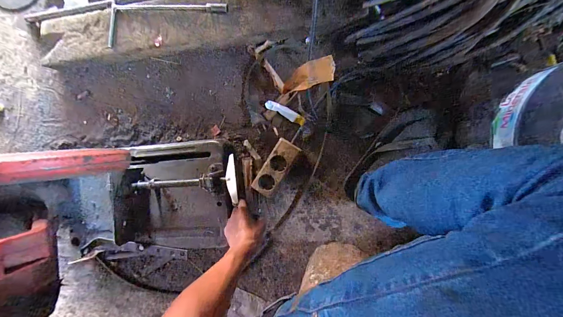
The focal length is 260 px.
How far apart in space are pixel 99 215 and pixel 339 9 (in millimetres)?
770

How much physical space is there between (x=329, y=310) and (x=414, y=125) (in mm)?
462

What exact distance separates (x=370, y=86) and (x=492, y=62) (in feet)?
0.81

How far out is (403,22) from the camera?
0.53m

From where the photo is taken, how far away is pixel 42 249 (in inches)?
10.85

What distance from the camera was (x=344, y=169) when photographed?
0.63 m

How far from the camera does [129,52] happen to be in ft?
2.19

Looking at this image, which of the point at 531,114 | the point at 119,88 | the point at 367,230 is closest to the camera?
the point at 531,114

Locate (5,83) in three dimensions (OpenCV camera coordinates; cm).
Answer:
(-83.8, -22.8, 79.2)

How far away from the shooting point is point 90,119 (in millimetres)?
748

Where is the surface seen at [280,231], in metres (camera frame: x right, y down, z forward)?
(-0.003, 0.185, 0.664)

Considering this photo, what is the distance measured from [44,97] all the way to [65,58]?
0.539ft

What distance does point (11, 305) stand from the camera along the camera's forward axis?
38.8 cm

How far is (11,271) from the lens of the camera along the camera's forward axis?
0.806 ft

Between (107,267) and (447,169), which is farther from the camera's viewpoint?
(107,267)

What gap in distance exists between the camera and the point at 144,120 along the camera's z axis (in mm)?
715

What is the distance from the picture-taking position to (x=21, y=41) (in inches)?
30.71

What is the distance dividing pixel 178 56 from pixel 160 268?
573 millimetres

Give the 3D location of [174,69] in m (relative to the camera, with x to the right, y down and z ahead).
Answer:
(-0.287, -0.238, 0.696)

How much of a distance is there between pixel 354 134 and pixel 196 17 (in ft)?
1.52

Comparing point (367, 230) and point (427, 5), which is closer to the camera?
point (427, 5)

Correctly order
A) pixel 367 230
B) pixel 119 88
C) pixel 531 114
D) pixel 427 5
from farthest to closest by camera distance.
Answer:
pixel 119 88 > pixel 367 230 > pixel 427 5 > pixel 531 114

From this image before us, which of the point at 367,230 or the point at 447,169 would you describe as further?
the point at 367,230
